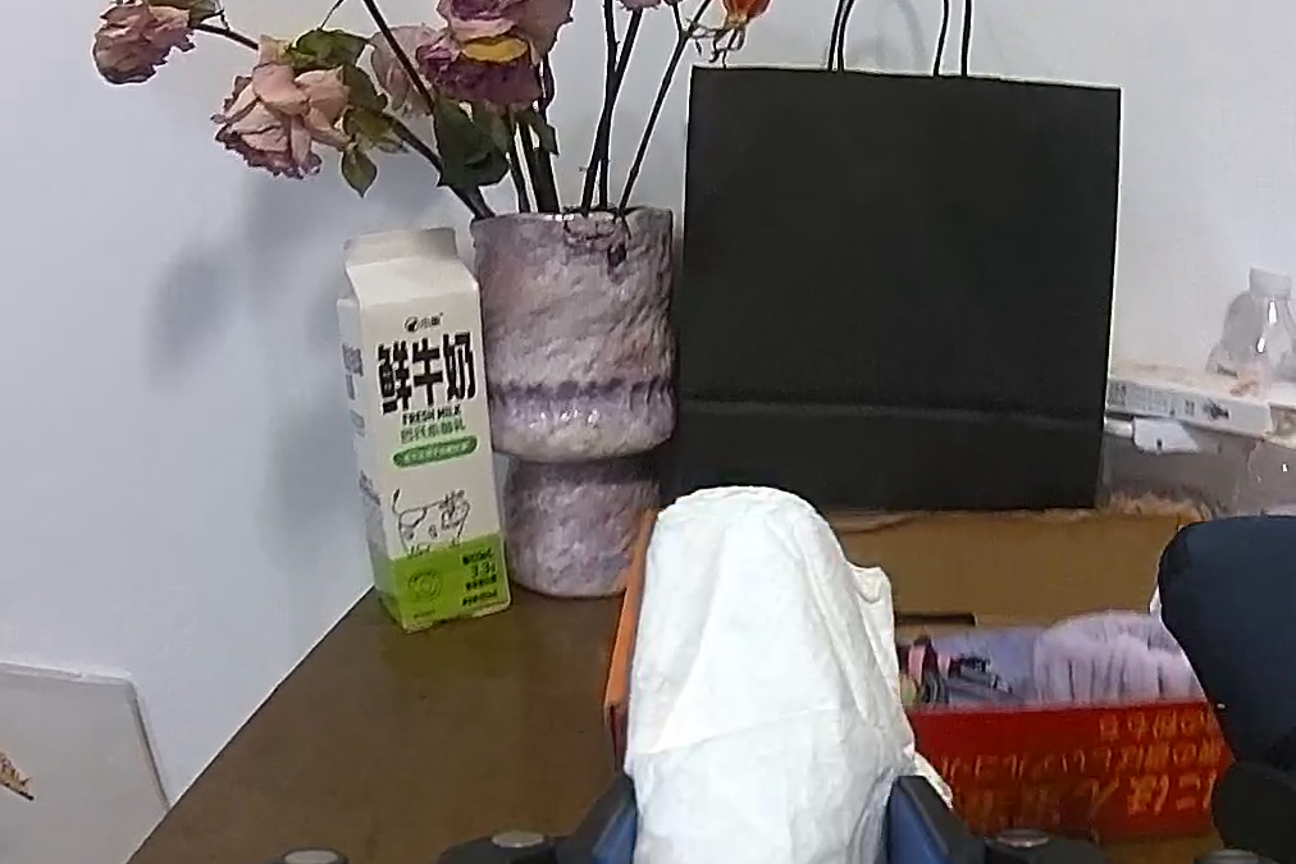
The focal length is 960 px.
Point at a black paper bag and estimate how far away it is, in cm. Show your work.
Location: (895, 274)
Endpoints: (679, 278), (1111, 305)
Span in pixels = √((1111 - 679)² + (305 - 278)²) = 433 px
Actual span ≈ 25.3 cm
Distance = focal length · actual span / span in pixels = 960 · 25.3 / 433 = 56.1 cm
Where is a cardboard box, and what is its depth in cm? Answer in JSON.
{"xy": [411, 297], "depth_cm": 49.9}
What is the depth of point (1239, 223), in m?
0.61
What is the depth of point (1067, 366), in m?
0.54
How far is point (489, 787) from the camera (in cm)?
40.8
